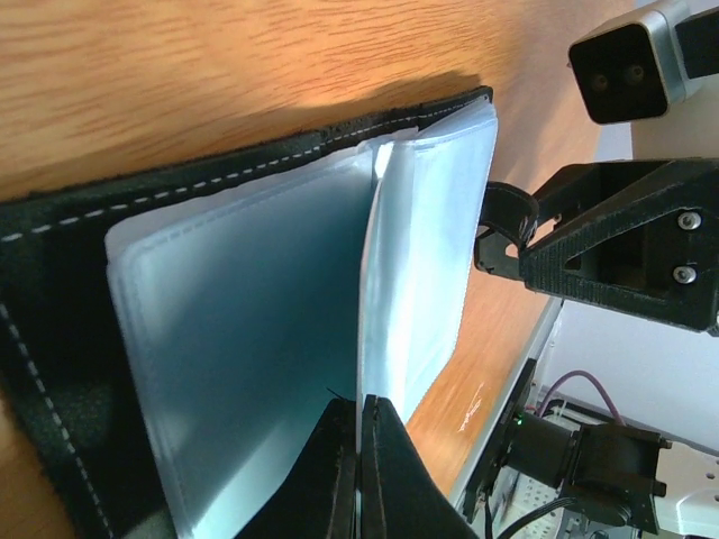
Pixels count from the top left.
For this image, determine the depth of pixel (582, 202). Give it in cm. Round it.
about 21 cm
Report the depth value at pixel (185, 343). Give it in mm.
about 71 mm
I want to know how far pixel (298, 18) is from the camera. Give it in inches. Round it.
about 3 in
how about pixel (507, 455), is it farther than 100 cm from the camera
no
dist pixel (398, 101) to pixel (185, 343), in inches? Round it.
about 3 in
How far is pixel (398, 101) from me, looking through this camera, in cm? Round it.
about 11 cm
